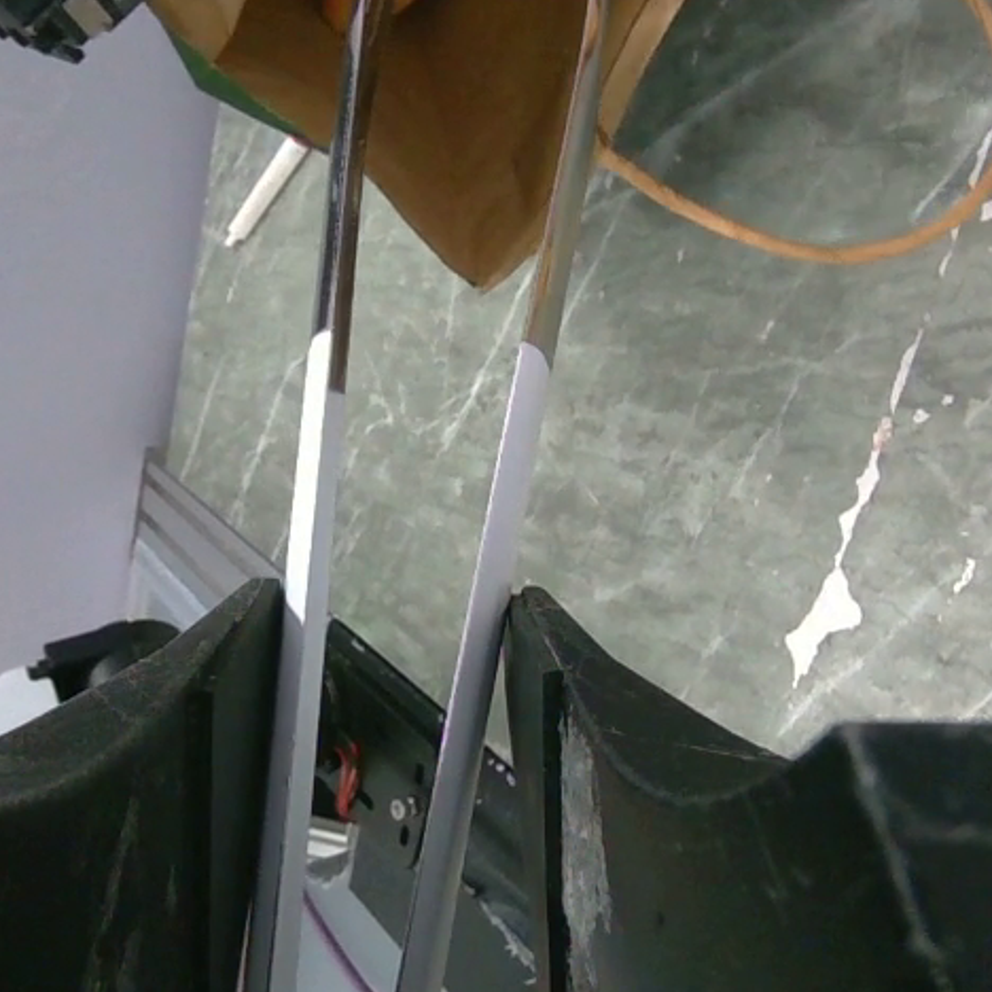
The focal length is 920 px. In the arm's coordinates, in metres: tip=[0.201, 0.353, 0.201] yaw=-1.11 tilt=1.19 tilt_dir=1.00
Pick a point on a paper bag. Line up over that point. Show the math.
Paper bag: pixel (480, 47)
Where the gripper would land: (929, 575)
Gap right in the picture ≈ -0.084 m
Gap up in the picture ≈ 0.160 m
Picture right, in the arm's axes = (cos(yaw), sin(yaw)) = (cos(-1.11), sin(-1.11)) = (0.445, -0.896)
Picture up, in the arm's axes = (-sin(yaw), cos(yaw)) = (0.896, 0.445)
Move = gap right · picture right + gap up · picture up = -0.084 · (0.445, -0.896) + 0.160 · (0.896, 0.445) = (0.106, 0.146) m
Target = tip + move = (0.201, 0.353) + (0.106, 0.146) = (0.307, 0.499) m
Distance to move = √(0.106² + 0.146²) = 0.180 m
Lined up before the move (within 0.02 m)? 0.180 ≥ 0.02, so no
